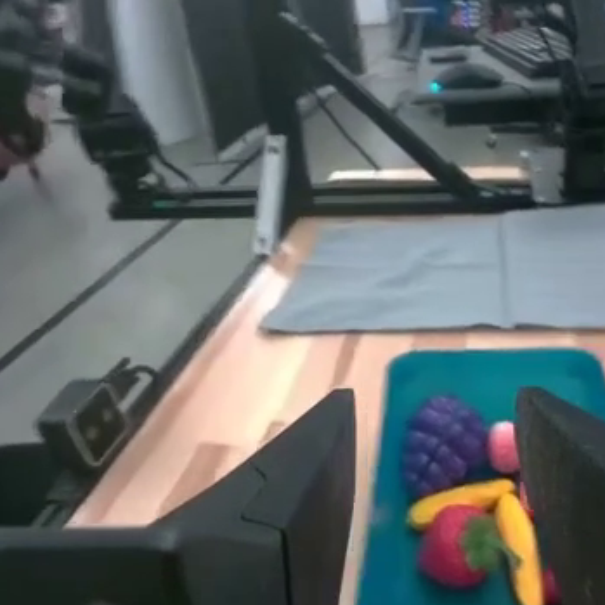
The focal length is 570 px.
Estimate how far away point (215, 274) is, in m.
0.682
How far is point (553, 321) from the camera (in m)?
0.477
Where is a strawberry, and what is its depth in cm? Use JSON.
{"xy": [460, 545], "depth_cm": 26.9}
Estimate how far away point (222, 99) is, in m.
3.170
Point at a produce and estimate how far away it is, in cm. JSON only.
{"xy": [444, 435], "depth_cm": 32.3}
